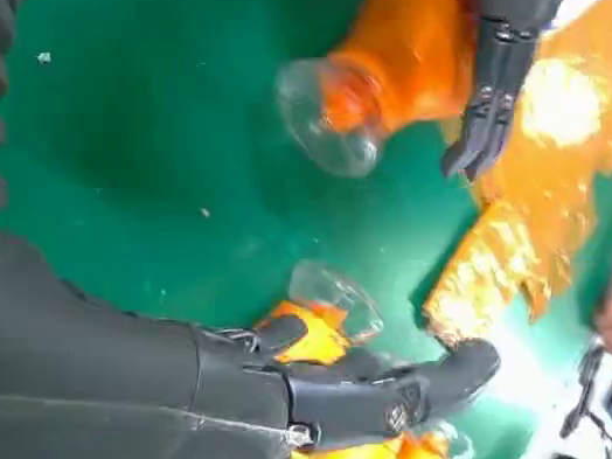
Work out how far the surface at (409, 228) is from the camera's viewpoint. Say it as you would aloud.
Three hundred forty-two millimetres
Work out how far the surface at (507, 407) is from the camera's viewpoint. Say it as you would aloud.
Five hundred thirty-six millimetres
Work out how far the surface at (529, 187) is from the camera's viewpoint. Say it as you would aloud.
Four hundred sixteen millimetres
